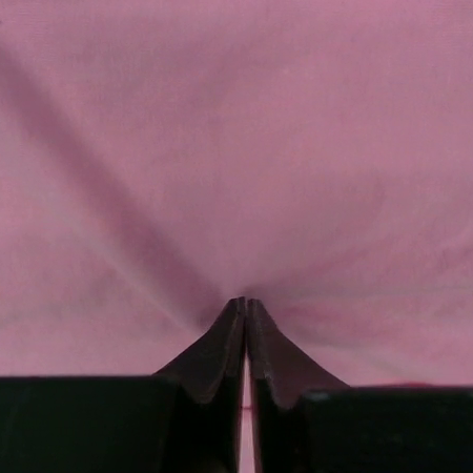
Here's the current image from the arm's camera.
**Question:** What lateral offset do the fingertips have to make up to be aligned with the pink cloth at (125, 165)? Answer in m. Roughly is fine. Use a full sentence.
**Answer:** Compared with the fingertips, the pink cloth sits off to the side by 0.04 m left.

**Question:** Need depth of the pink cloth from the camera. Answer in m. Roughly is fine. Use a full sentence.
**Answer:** The distance between the camera and the pink cloth comes out to 0.13 m.

